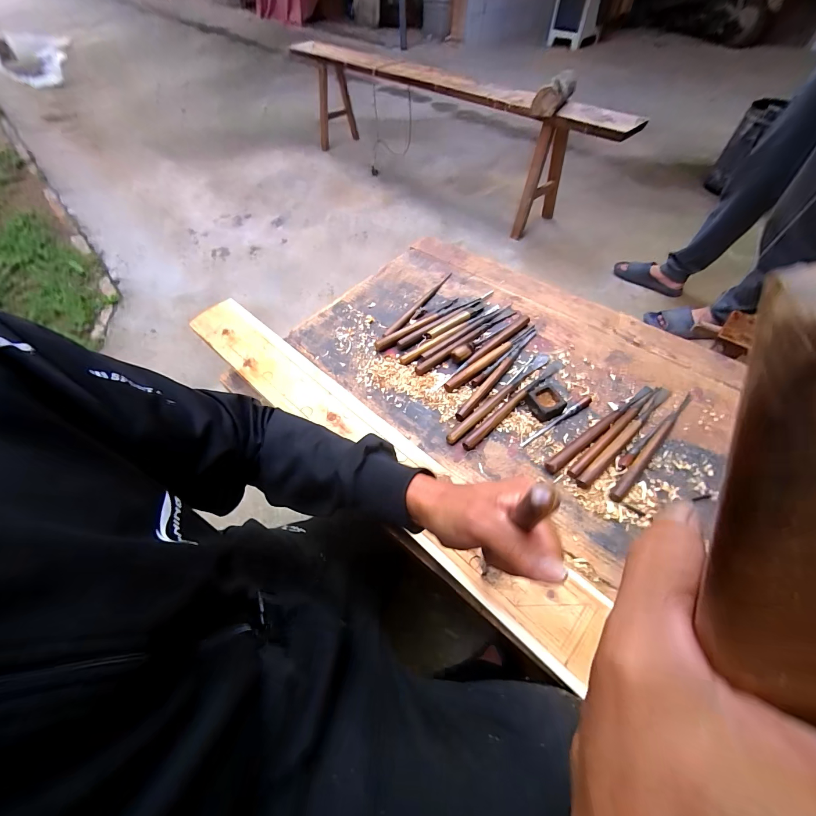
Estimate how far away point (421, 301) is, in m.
0.720
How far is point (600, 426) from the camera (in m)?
0.528
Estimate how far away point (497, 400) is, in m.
0.573
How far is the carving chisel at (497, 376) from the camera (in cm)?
60.6
